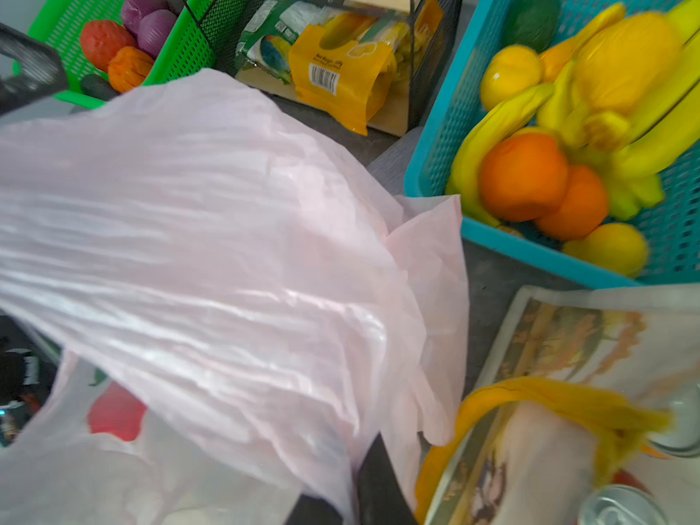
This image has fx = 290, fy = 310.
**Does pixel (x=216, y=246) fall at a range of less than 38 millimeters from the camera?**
no

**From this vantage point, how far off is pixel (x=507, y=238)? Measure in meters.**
0.240 meters

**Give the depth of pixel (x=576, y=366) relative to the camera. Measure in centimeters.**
17.8 centimeters

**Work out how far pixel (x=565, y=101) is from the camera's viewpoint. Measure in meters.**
0.311 meters

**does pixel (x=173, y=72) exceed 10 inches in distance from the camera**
yes

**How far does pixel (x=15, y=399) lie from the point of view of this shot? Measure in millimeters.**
369 millimeters

